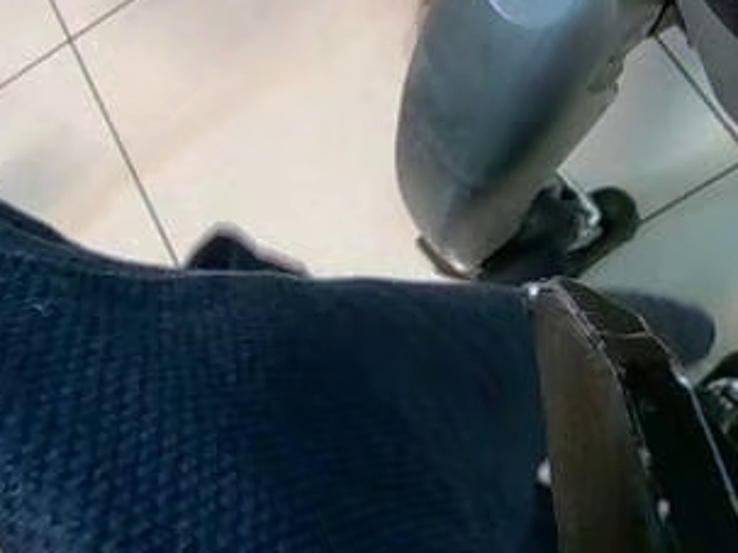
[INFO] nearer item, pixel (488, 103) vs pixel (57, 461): pixel (57, 461)
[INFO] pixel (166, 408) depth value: 7 cm
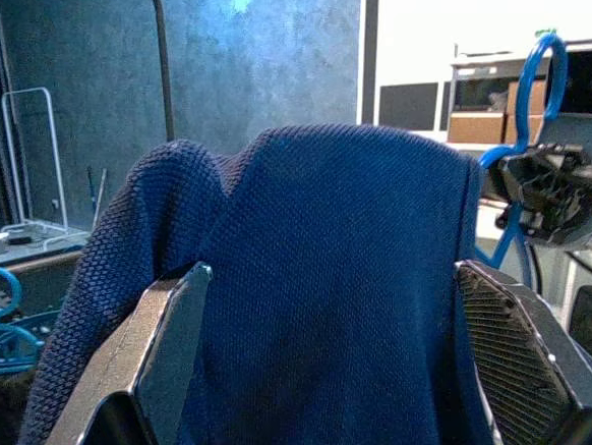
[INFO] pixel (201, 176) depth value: 11 cm
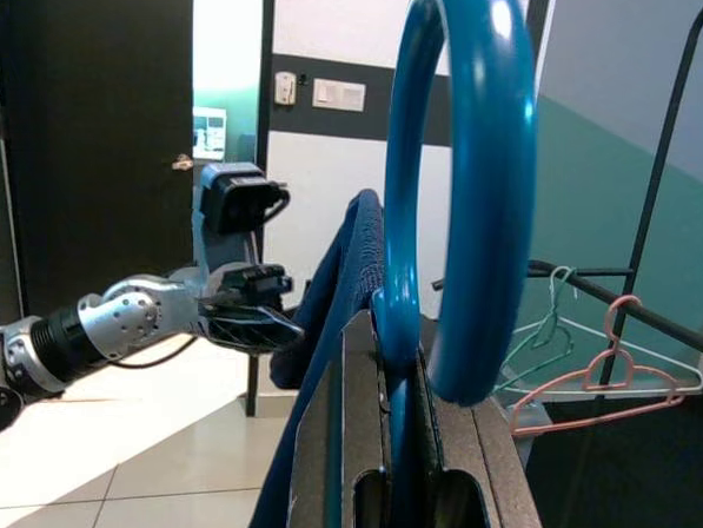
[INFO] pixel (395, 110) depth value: 8 cm
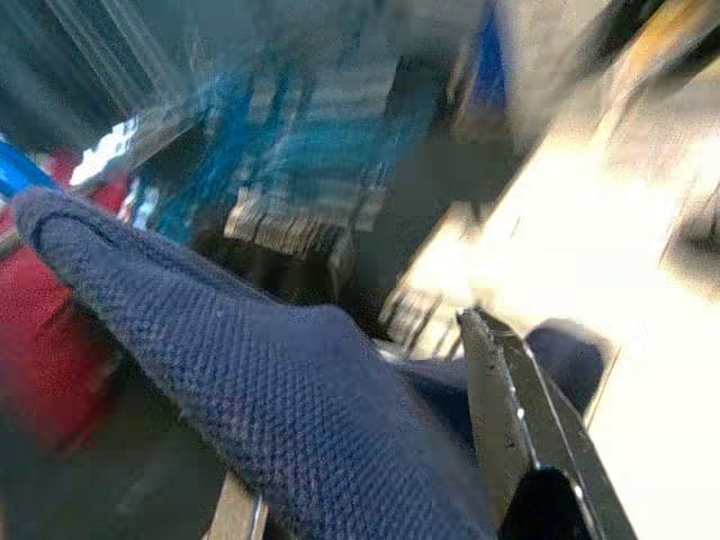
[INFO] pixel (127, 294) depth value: 7 cm
